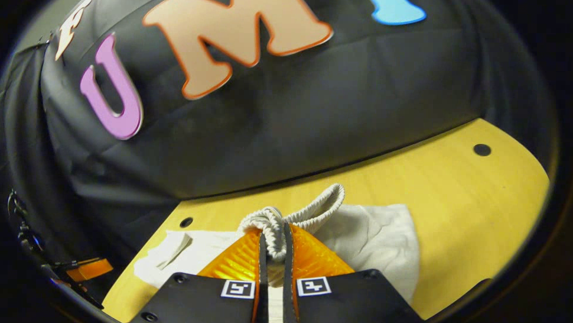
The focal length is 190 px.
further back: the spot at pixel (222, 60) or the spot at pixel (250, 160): the spot at pixel (250, 160)
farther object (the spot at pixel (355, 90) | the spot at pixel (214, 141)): the spot at pixel (214, 141)
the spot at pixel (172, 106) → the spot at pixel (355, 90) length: 41.8 cm
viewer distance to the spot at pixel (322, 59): 33.2 cm
